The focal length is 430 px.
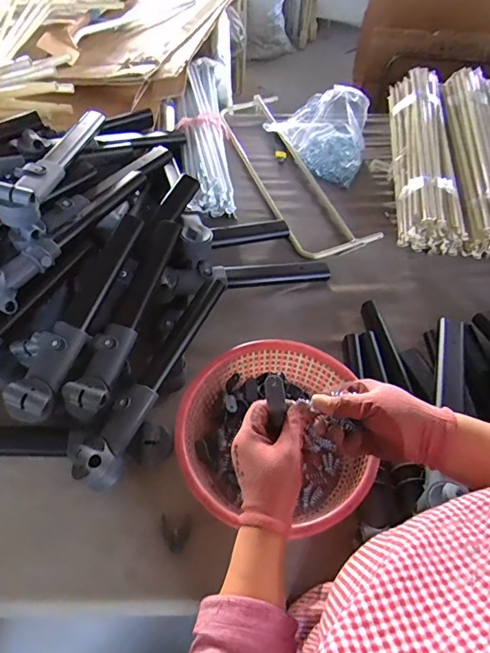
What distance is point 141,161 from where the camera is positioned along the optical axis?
94.5cm

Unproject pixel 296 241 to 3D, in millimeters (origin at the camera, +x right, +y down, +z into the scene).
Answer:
(122, -199, 1008)

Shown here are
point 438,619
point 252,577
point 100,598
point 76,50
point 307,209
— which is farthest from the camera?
point 76,50

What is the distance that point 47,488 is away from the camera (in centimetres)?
65.7

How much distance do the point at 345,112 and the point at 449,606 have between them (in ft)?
3.907

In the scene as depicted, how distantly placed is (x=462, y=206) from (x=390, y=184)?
211 millimetres

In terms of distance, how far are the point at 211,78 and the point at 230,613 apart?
1.397 metres

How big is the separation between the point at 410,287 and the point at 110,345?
2.046ft

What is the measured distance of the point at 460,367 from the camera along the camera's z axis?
74.6cm

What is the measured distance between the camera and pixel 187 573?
24.09 inches

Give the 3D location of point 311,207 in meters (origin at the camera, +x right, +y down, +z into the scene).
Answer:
(0.168, -0.303, 1.093)

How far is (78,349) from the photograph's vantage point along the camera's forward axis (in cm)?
70.3

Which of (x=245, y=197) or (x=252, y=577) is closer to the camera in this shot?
(x=252, y=577)

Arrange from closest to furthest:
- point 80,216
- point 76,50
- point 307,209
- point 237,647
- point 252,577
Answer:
point 237,647, point 252,577, point 80,216, point 307,209, point 76,50

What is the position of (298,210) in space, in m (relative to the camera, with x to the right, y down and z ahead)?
(0.135, -0.293, 1.087)

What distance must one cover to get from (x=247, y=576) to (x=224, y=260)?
678mm

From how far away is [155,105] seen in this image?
1227 mm

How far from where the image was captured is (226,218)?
1.048 m

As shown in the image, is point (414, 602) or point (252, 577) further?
point (252, 577)

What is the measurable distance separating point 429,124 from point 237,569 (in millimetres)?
1172

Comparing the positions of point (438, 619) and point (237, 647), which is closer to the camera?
point (438, 619)

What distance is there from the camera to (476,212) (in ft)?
3.210

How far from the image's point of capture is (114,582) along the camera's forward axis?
606 millimetres
